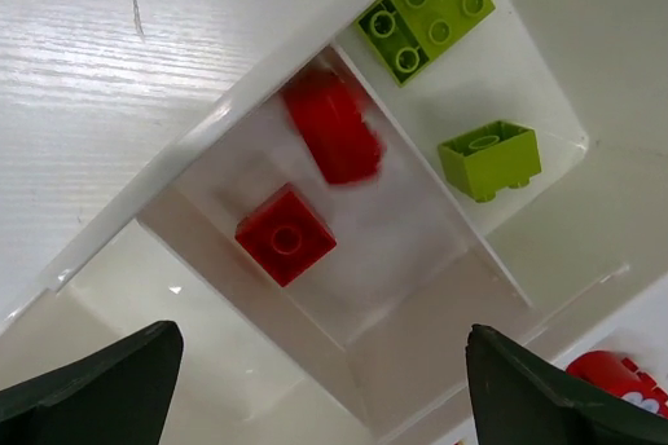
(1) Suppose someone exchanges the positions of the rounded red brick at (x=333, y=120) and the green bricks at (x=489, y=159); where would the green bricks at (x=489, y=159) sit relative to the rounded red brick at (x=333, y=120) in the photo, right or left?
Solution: left
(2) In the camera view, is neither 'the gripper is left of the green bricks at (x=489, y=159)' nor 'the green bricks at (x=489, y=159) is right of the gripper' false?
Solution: yes
